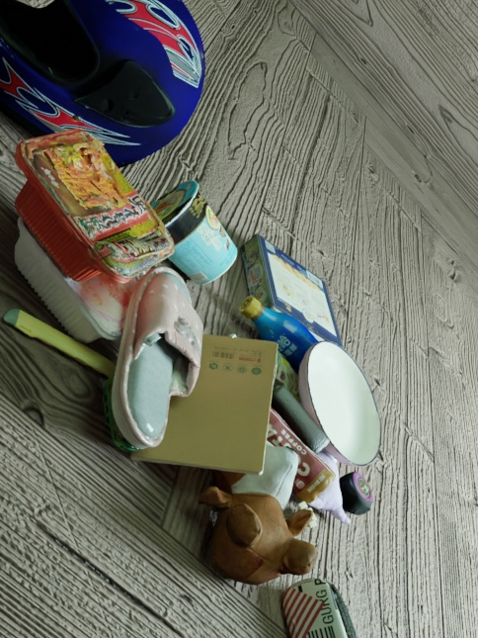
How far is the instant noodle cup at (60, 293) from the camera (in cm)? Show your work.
Opposite edges: (18, 218), (117, 339)
Actual span ≈ 18.2 cm
Apparent span = sqrt((117 - 18)^2 + (339 - 218)^2) = 156 px
Focal length ≈ 910 px
Depth = focal length * actual span / apparent span = 910 * 18.2 / 156 = 106.2 cm
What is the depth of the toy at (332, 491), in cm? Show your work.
Opposite edges: (326, 453), (339, 521)
Actual span ≈ 9.5 cm
Apparent span = sqrt((339 - 326)^2 + (521 - 453)^2) = 69 px
Depth = focal length * actual span / apparent span = 910 * 9.5 / 69 = 125.3 cm
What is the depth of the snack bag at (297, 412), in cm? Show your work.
Opposite edges: (278, 354), (324, 450)
Actual span ≈ 15.7 cm
Apparent span = sqrt((324 - 278)^2 + (450 - 354)^2) = 106 px
Depth = focal length * actual span / apparent span = 910 * 15.7 / 106 = 134.8 cm
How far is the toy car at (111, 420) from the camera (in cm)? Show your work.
Opposite edges: (105, 381), (132, 452)
Actual span ≈ 8.4 cm
Apparent span = sqrt((132 - 105)^2 + (452 - 381)^2) = 76 px
Depth = focal length * actual span / apparent span = 910 * 8.4 / 76 = 100.6 cm
